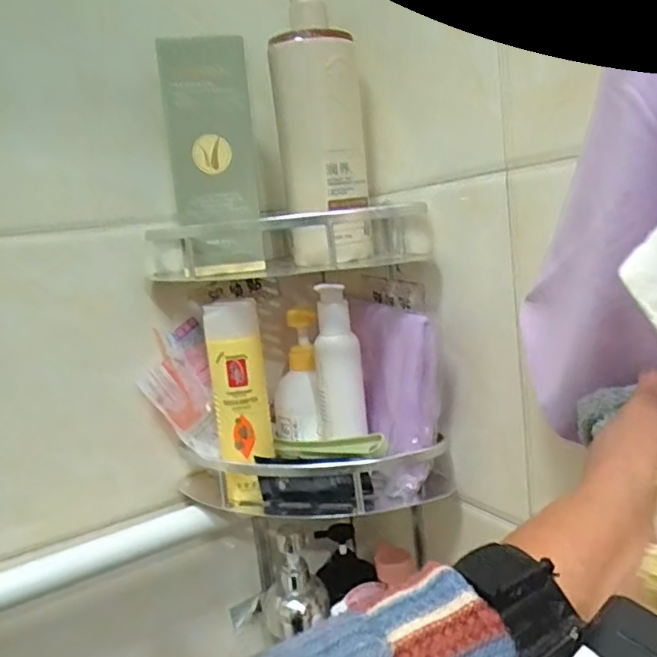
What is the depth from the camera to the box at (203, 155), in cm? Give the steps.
Opposite edges: (200, 36), (227, 274)
Real size across the view: about 21.5 cm
Size in the image = sqrt((227 - 200)^2 + (274 - 36)^2) = 240 px
Focal length: about 610 px
Depth = focal length * real size / size in the image = 610 * 21.5 / 240 = 54.6 cm
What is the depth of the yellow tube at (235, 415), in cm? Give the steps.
Opposite edges: (228, 300), (255, 506)
Real size across the view: about 19.5 cm
Size in the image = sqrt((255 - 228)^2 + (506 - 300)^2) = 208 px
Depth = focal length * real size / size in the image = 610 * 19.5 / 208 = 57.2 cm
